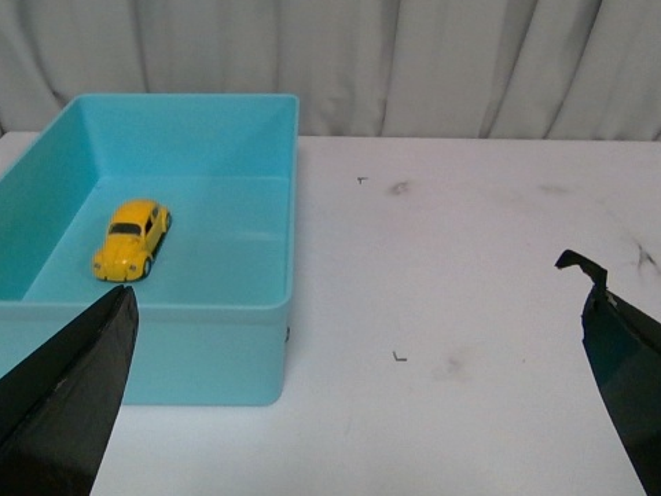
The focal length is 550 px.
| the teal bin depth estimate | 431 mm. |
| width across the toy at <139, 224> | 44 mm. |
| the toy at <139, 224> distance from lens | 468 mm. |
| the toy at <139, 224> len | 77 mm. |
